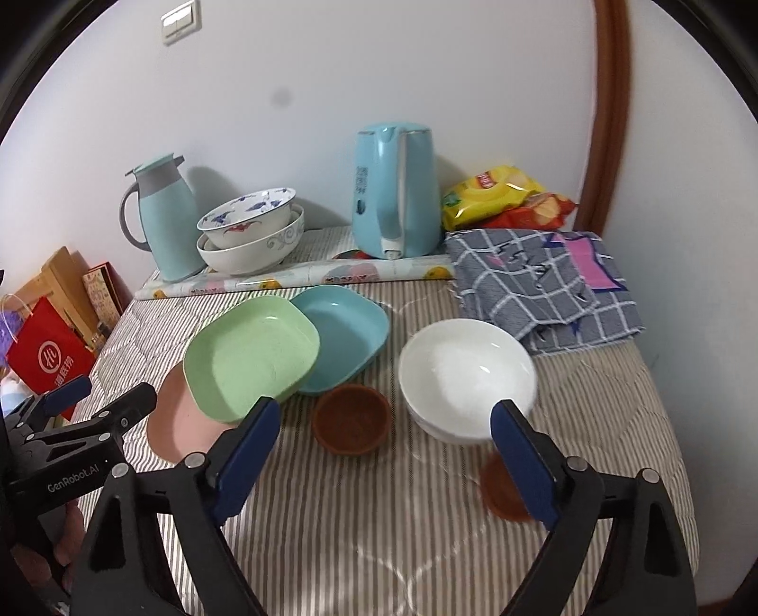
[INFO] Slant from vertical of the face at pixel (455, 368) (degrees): 57
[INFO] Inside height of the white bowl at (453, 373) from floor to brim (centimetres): 4.5
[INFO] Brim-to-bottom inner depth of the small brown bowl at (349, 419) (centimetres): 2.1
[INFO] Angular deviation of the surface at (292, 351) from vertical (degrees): 65
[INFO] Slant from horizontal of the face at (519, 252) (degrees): 39
